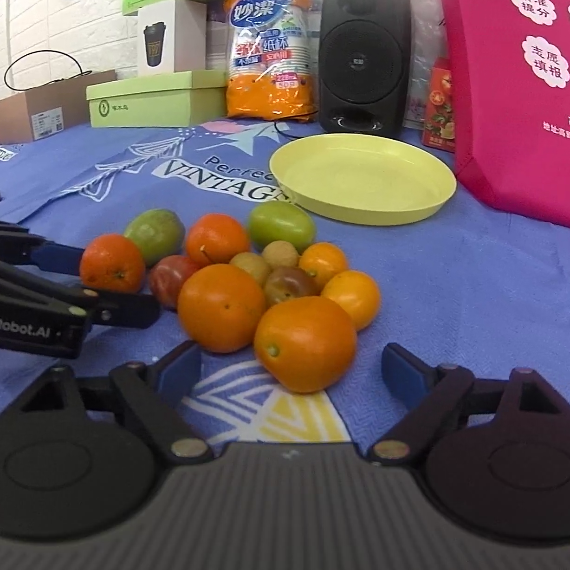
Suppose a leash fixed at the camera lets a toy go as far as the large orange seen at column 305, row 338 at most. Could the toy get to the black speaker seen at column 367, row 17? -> No
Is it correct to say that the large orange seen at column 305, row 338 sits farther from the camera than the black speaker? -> No
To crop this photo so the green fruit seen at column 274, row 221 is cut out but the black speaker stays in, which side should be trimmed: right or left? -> Left
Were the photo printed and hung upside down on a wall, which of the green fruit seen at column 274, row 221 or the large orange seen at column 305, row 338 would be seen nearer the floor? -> The green fruit
